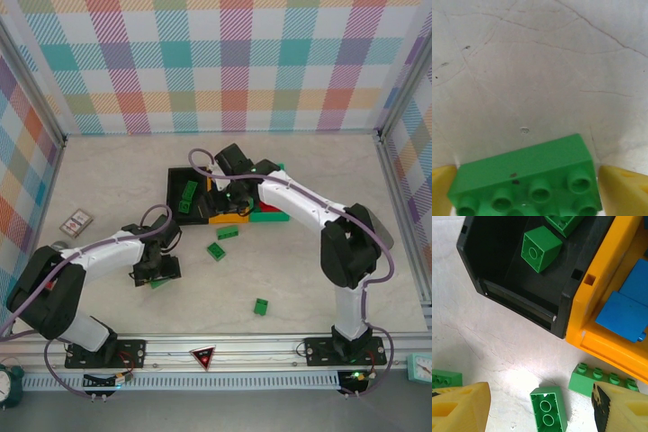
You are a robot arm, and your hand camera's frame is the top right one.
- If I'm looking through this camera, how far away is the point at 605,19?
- 6.8 centimetres
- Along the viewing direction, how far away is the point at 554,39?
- 6.9 centimetres
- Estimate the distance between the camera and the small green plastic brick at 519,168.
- 7.5 centimetres
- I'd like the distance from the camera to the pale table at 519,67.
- 7.2 centimetres
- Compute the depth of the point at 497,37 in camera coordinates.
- 6.7 centimetres
